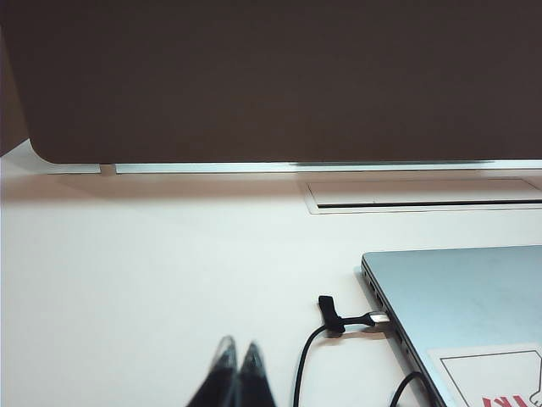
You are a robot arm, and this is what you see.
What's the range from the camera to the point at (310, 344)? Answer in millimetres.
Roughly 315 millimetres from the viewpoint.
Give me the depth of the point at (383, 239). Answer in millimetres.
The depth is 470 millimetres.
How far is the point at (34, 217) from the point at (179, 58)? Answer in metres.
About 0.285 metres apart.
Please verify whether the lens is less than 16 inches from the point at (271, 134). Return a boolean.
False
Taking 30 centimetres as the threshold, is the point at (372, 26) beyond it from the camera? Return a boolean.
True
